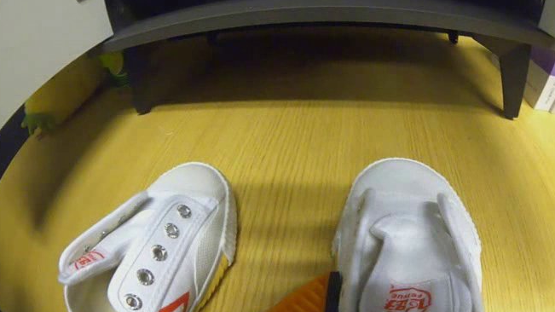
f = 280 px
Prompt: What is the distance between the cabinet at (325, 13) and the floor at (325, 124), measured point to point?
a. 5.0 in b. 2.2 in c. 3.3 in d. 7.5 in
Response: a

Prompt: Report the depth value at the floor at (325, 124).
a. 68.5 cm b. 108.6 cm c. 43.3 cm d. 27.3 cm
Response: d

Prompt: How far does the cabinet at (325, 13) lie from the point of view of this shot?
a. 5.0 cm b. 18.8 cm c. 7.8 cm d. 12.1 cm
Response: b

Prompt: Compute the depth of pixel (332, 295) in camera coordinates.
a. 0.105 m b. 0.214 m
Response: a

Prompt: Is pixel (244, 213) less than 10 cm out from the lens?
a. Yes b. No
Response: b

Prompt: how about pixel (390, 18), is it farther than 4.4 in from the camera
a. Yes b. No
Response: a

